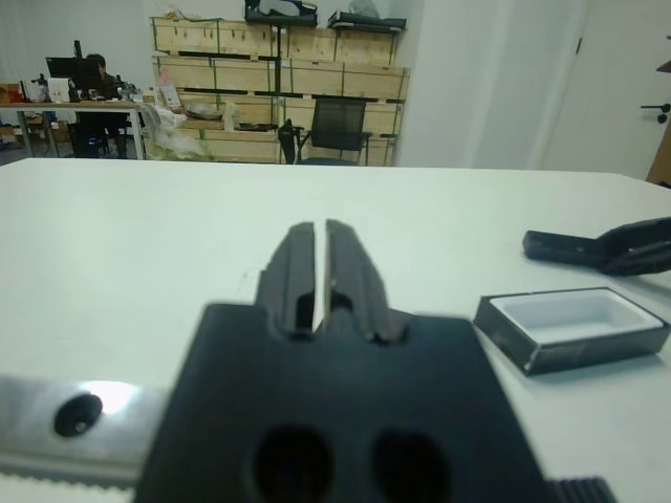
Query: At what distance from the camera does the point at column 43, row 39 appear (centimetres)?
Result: 289.9 cm.
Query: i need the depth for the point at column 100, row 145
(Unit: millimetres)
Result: 2855 mm.
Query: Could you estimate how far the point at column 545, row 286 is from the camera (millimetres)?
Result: 249 mm.
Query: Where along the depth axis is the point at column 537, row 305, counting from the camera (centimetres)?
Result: 19.3 cm.
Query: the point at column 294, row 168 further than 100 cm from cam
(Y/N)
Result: N.
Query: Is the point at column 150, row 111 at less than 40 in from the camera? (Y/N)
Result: N.
